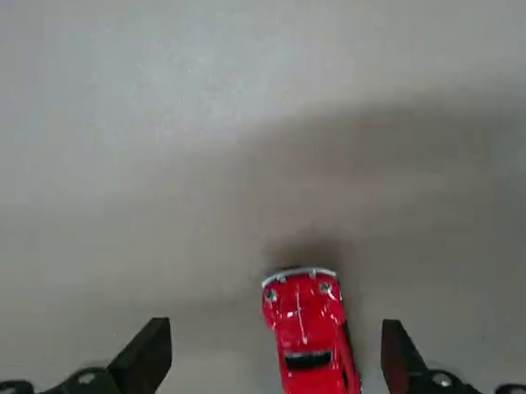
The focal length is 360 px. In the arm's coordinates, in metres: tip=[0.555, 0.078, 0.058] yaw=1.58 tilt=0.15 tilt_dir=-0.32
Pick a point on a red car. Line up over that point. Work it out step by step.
Red car: at (302, 305)
Spot straight below the gripper: (287, 278)
Gap right in the picture ≈ 0.009 m
Gap up in the picture ≈ -0.012 m
Picture right, in the arm's axes = (cos(yaw), sin(yaw)) = (cos(1.58), sin(1.58)) = (-0.009, 1.000)
Picture up, in the arm's axes = (-sin(yaw), cos(yaw)) = (-1.000, -0.009)
Move = gap right * picture right + gap up * picture up = 0.009 * (-0.009, 1.000) + (-0.012) * (-1.000, -0.009) = (0.012, 0.009) m
New position = tip + move = (0.555, 0.078) + (0.012, 0.009) = (0.567, 0.087) m
Length of the move = sqrt(0.012^2 + 0.009^2) = 0.015 m
Lined up already (within 0.02 m)? 0.015 < 0.02, so yes
